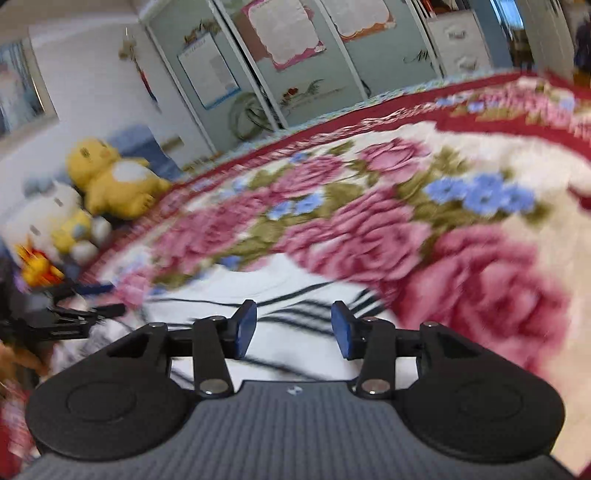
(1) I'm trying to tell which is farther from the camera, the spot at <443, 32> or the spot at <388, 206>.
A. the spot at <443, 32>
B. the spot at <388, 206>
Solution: A. the spot at <443, 32>
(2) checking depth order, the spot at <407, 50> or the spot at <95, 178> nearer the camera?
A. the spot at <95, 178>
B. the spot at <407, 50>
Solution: A. the spot at <95, 178>
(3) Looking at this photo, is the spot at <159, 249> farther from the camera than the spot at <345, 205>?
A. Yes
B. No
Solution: A. Yes
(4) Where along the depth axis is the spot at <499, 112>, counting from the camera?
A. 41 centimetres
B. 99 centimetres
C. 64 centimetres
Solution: A. 41 centimetres
